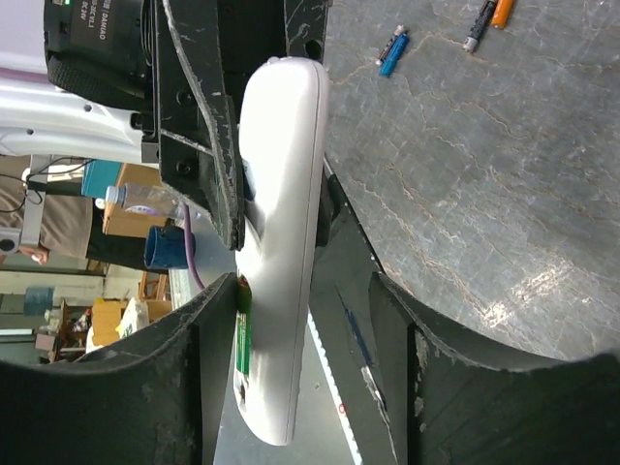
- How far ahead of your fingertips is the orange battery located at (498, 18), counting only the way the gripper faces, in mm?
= 230
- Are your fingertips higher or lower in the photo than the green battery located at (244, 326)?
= higher
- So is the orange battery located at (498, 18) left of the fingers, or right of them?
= right
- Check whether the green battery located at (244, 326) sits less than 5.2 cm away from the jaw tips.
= yes
